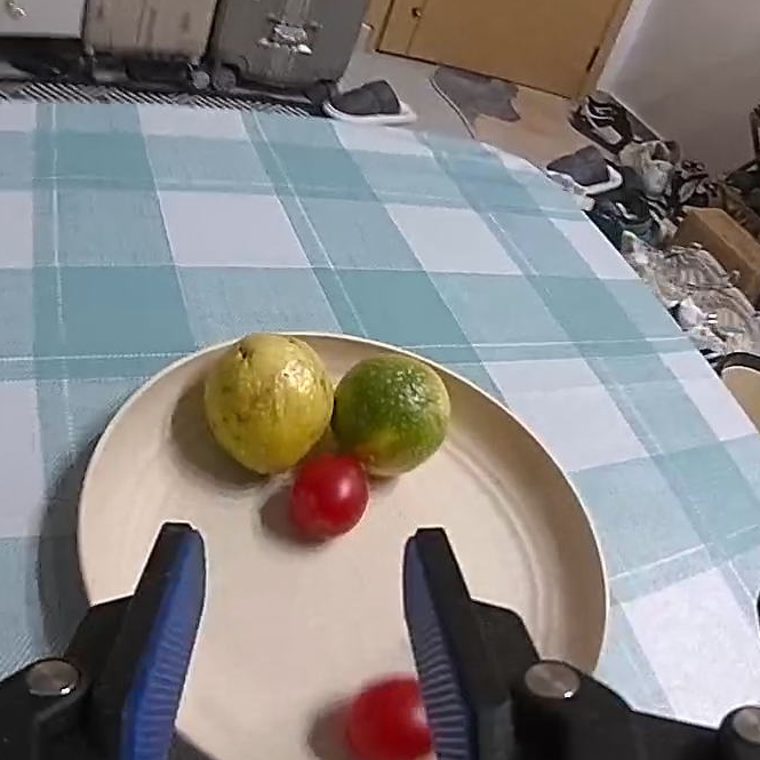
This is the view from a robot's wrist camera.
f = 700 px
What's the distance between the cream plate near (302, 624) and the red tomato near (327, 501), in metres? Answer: 0.052 m
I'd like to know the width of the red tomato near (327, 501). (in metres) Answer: 0.033 m
